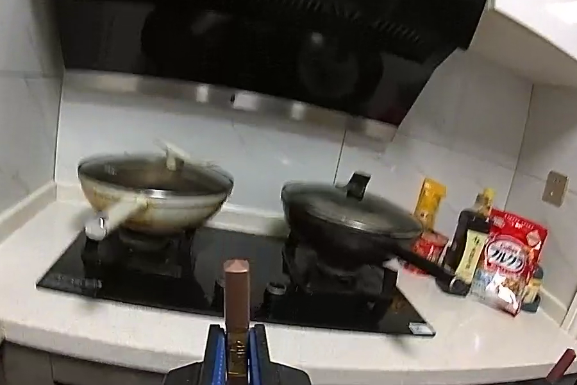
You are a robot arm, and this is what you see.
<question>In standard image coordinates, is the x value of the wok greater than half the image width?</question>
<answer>No</answer>
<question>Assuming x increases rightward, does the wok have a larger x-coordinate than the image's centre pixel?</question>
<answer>No</answer>
